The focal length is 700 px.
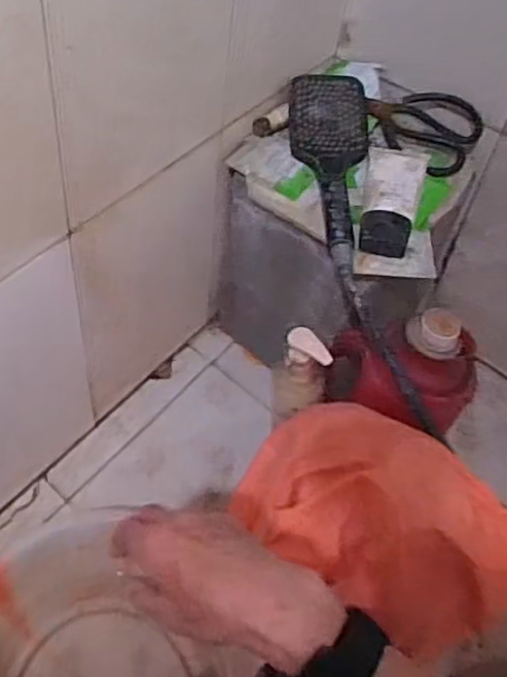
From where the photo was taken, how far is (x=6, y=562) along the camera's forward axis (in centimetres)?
81.8

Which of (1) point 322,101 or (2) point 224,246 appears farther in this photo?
(2) point 224,246

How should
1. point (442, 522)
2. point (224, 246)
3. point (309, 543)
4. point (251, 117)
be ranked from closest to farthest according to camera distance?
1. point (442, 522)
2. point (309, 543)
3. point (251, 117)
4. point (224, 246)

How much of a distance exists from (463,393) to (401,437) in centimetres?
15.8

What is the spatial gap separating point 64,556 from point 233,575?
454 mm

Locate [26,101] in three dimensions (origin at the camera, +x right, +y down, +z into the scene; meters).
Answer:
(-0.189, -0.197, 0.544)

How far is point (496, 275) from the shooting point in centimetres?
104.5

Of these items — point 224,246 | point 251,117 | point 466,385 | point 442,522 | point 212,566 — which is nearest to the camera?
point 212,566

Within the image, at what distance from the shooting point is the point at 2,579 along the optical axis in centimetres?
81.5

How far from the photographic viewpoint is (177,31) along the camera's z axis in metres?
0.645

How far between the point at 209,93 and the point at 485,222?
1.497 ft

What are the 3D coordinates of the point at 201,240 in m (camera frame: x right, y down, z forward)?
(-0.072, -0.136, 0.945)

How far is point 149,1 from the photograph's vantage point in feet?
1.926

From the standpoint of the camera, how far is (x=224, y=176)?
34.52 inches

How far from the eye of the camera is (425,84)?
2.863 ft

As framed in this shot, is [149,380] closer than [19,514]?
No

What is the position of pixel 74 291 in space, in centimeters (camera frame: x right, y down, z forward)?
(-19.8, -5.3, 76.3)

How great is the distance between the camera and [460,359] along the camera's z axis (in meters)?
0.735

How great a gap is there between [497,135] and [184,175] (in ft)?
1.239

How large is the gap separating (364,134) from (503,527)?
446mm

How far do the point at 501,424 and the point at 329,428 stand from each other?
50.4 cm

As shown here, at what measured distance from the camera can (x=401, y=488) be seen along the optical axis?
1.997 feet
